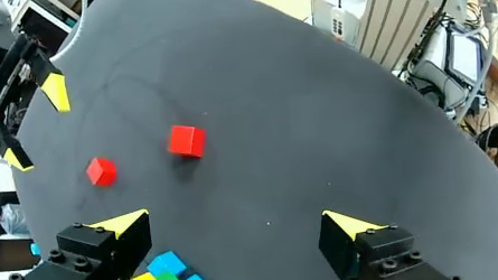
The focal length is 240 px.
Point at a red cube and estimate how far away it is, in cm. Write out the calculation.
Pixel: (186, 140)
Edges: (185, 154), (188, 127)
Span in pixels = sqrt((188 - 185)**2 + (154 - 127)**2) = 27 px
Real span ~ 3.1 cm
Distance = focal length * real span / span in pixels = 240 * 3.1 / 27 = 27.6 cm
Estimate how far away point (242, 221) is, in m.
0.25
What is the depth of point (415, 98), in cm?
21.5
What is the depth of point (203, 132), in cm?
28.0
